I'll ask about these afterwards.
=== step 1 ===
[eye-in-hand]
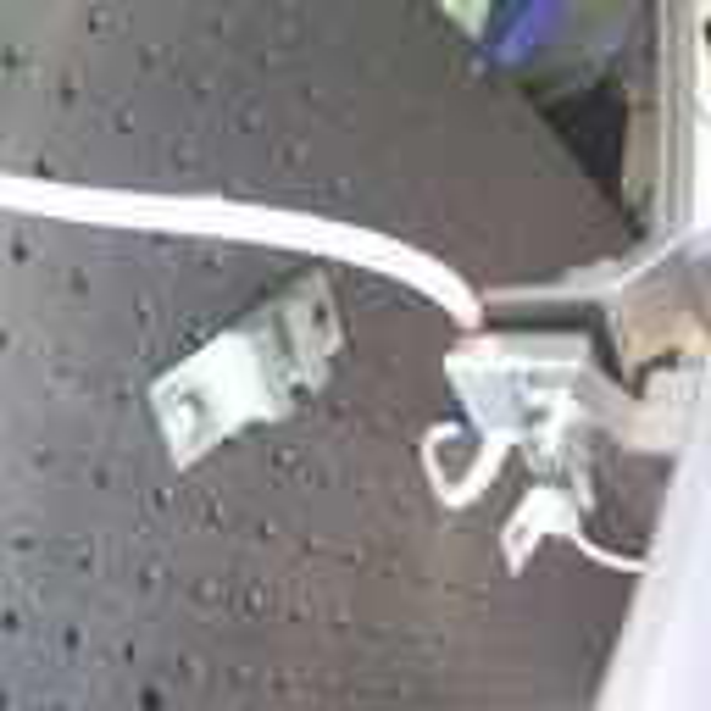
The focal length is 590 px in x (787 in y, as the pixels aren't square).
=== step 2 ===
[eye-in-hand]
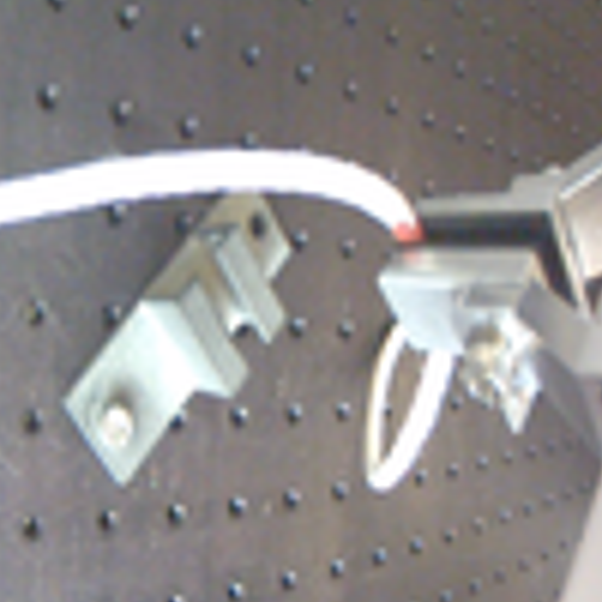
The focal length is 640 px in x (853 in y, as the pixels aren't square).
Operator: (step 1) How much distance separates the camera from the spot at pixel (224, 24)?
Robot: 242 mm
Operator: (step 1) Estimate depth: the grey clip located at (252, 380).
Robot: 232 mm
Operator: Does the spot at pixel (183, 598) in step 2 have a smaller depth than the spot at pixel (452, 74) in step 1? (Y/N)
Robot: Y
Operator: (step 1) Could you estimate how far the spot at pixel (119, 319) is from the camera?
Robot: 217 mm
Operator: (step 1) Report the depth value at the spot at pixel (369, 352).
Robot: 290 mm
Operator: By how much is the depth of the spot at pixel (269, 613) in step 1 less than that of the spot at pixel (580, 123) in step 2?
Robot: 141 mm
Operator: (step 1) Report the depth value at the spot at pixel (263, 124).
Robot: 254 mm
